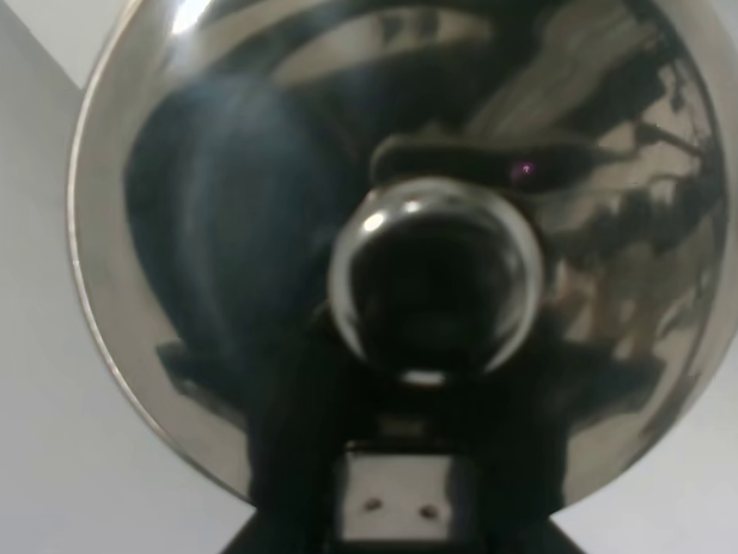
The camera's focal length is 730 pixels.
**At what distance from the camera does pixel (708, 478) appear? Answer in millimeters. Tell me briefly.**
Approximately 257 mm.

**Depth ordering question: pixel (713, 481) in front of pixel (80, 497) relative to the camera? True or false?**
true

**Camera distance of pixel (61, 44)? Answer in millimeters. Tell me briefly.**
I'd estimate 311 mm.

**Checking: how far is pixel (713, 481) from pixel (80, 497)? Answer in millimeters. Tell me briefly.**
Roughly 282 mm in a straight line.

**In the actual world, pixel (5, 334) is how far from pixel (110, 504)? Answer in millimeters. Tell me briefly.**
They're about 99 mm apart.

